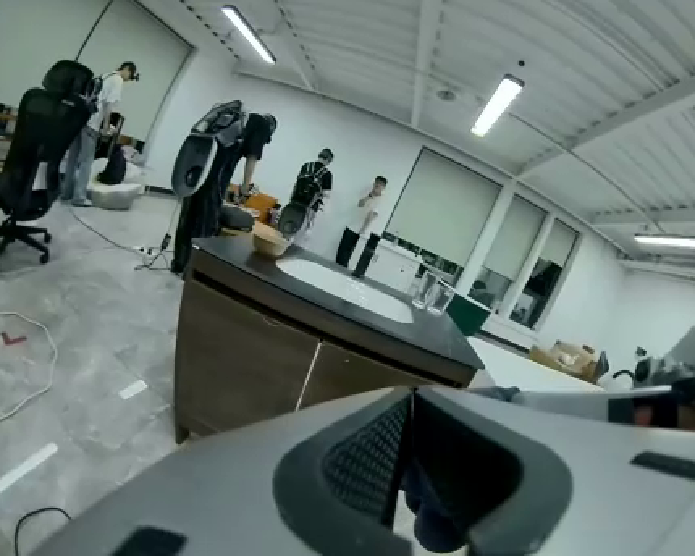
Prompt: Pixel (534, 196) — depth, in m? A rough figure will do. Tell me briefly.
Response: From where the picture was taken, pixel (534, 196) is about 3.37 m away.

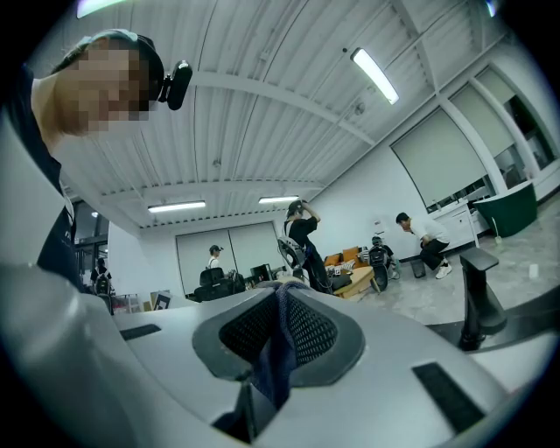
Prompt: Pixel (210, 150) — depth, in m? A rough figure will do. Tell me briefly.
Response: From where the picture was taken, pixel (210, 150) is about 1.80 m away.

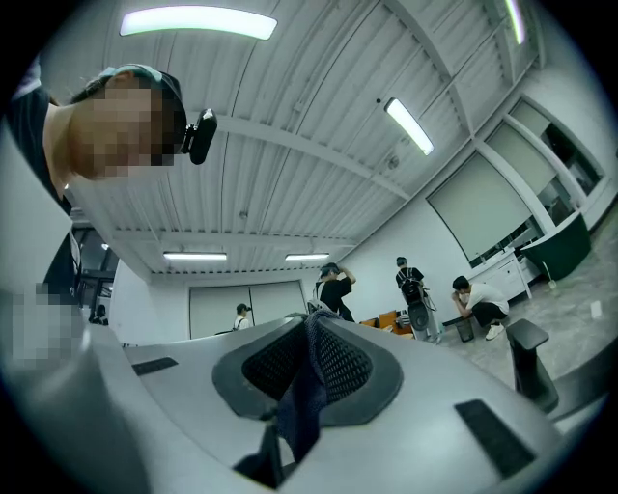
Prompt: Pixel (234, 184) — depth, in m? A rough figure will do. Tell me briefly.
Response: From where the picture was taken, pixel (234, 184) is about 1.78 m away.

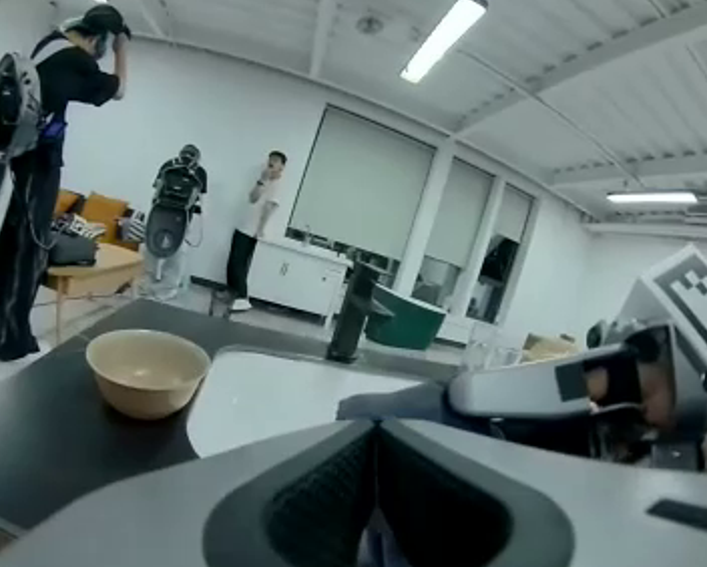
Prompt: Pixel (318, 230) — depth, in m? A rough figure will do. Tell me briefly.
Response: From where the picture was taken, pixel (318, 230) is about 3.74 m away.

